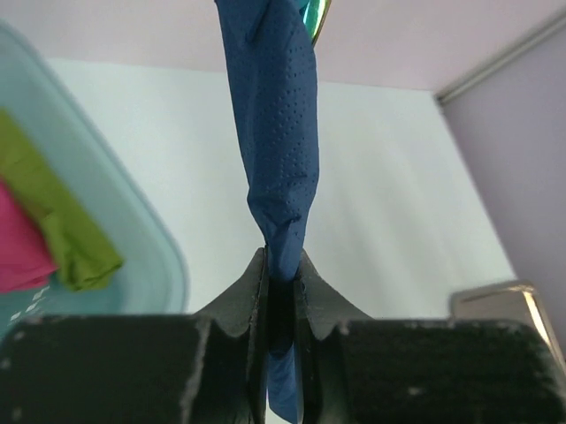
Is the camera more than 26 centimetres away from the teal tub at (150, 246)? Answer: yes
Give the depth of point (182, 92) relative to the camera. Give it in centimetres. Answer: 47.4 centimetres
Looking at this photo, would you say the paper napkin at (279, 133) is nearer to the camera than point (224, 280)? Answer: yes
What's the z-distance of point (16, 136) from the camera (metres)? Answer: 0.328 metres
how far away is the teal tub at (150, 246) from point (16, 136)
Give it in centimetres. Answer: 16.5 centimetres
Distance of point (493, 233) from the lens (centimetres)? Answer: 82.1 centimetres
